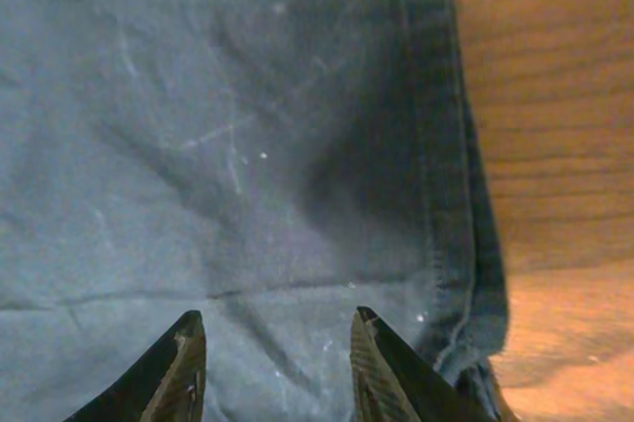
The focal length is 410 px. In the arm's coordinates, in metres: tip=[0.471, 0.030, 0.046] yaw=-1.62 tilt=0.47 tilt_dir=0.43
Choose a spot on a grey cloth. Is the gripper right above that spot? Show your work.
Grey cloth: pixel (175, 138)
Where the gripper would land: (311, 285)
Offset right in the image ≈ -0.054 m
Offset up in the image ≈ 0.055 m
Image right, in the arm's axes = (cos(yaw), sin(yaw)) = (cos(-1.62), sin(-1.62)) = (-0.049, -0.999)
Image up, in the arm's axes = (-sin(yaw), cos(yaw)) = (0.999, -0.049)
Move = offset right × image right + offset up × image up = -0.054 × (-0.049, -0.999) + 0.055 × (0.999, -0.049) = (0.058, 0.051) m
Target = tip + move = (0.471, 0.030) + (0.058, 0.051) = (0.529, 0.081) m
Length of the move = √(0.058² + 0.051²) = 0.077 m
Lined up (within 0.02 m)? 0.077 ≥ 0.02, so no
